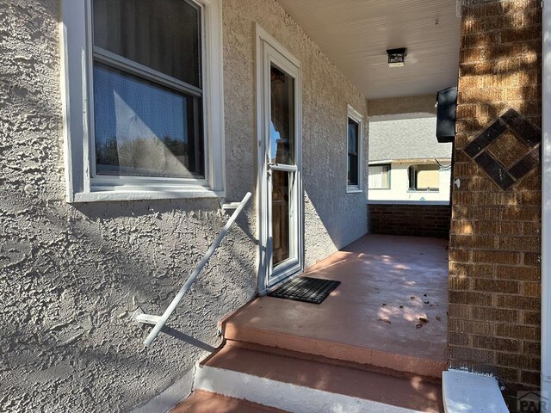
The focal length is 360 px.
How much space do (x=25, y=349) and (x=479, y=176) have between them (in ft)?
7.67

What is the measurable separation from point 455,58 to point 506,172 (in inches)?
170

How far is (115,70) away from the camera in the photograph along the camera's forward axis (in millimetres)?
2010

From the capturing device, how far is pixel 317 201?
509 centimetres

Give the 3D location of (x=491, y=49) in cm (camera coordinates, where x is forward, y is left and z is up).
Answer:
(197, -117, 85)

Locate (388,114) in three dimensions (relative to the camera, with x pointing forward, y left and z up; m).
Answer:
(8.16, -2.54, 2.08)

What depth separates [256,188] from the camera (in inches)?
131

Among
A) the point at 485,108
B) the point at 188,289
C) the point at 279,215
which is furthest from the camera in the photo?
the point at 279,215

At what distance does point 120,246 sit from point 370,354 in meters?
1.69

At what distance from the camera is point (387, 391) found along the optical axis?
214 cm

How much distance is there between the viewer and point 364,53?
5.27 meters

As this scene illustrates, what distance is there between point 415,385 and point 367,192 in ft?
21.4

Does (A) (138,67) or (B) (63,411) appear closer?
(B) (63,411)

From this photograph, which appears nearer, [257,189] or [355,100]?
[257,189]

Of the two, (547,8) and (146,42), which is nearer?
(547,8)

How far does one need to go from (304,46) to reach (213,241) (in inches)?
120

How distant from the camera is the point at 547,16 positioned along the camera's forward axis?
179cm

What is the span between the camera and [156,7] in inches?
90.0

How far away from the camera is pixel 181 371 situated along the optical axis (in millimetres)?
2352

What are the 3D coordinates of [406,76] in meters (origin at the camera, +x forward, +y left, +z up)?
(6.38, -2.30, 2.29)

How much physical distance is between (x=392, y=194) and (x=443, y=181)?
325 centimetres

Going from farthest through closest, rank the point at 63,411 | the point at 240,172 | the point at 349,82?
the point at 349,82, the point at 240,172, the point at 63,411

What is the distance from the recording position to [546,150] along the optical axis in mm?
1832
